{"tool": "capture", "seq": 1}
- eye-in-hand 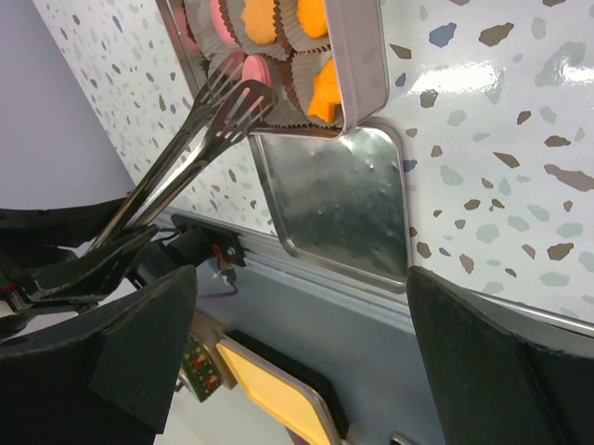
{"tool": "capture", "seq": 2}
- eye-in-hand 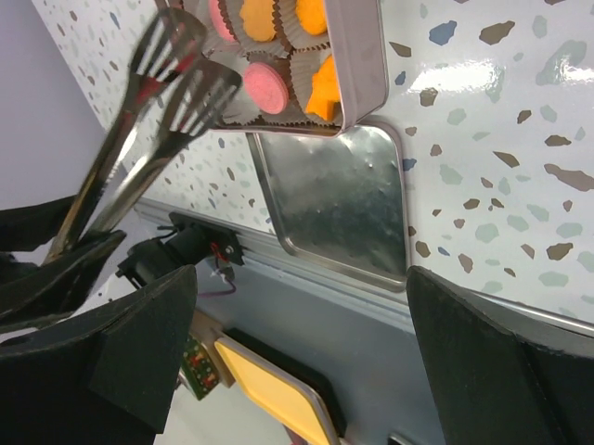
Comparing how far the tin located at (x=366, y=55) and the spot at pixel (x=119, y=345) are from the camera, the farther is the tin located at (x=366, y=55).
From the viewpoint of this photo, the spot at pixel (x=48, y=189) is 28.2 inches away.
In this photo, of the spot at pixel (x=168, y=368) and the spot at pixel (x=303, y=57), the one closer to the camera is the spot at pixel (x=168, y=368).
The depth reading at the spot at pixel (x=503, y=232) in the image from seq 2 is 11.1 inches.
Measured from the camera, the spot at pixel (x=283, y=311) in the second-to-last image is 24.7 inches away.
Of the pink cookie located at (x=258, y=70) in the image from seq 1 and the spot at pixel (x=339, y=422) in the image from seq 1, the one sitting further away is the spot at pixel (x=339, y=422) in the image from seq 1.
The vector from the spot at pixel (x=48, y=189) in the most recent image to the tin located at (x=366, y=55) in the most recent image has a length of 28.5 inches.
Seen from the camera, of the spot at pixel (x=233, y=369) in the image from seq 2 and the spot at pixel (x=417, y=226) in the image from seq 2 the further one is the spot at pixel (x=233, y=369) in the image from seq 2.
